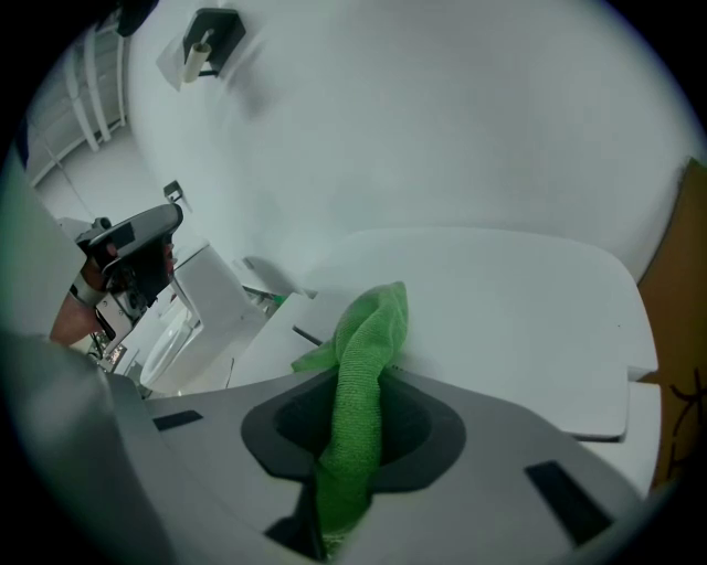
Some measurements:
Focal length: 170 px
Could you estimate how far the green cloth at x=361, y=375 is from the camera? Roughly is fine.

approximately 9 centimetres

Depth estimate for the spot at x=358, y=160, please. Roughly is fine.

approximately 28 centimetres

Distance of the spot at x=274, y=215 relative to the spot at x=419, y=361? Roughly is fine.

approximately 59 centimetres

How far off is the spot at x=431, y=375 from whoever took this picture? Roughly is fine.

approximately 10 centimetres

